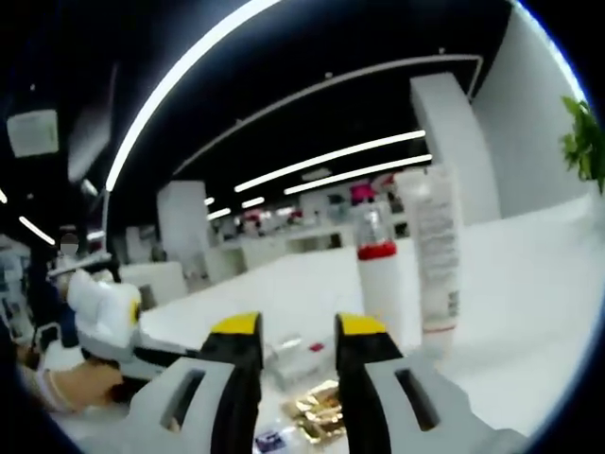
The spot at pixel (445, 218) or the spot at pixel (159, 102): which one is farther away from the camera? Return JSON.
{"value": "spot at pixel (159, 102)"}
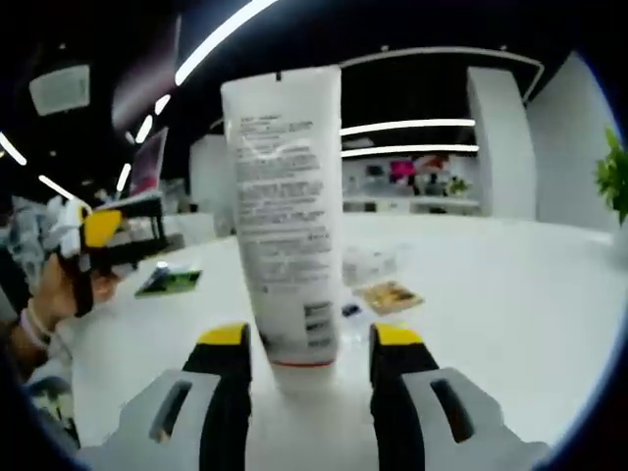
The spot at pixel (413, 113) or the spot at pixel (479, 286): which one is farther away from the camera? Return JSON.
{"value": "spot at pixel (413, 113)"}
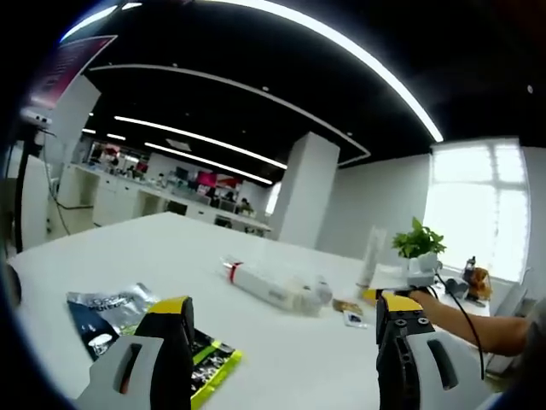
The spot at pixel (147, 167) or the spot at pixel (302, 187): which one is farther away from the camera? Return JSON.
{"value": "spot at pixel (147, 167)"}
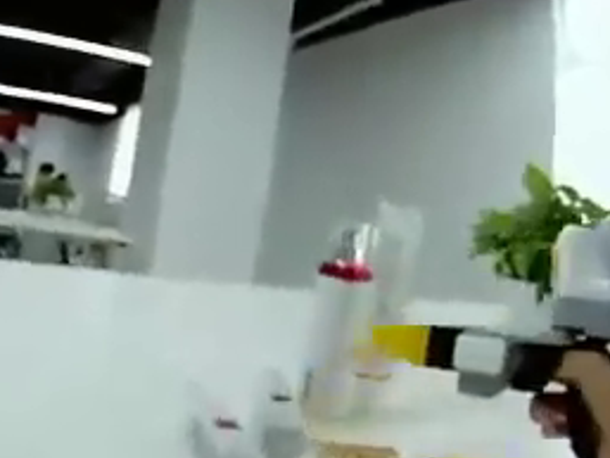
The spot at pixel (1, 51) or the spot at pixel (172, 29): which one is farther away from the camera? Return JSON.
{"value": "spot at pixel (1, 51)"}
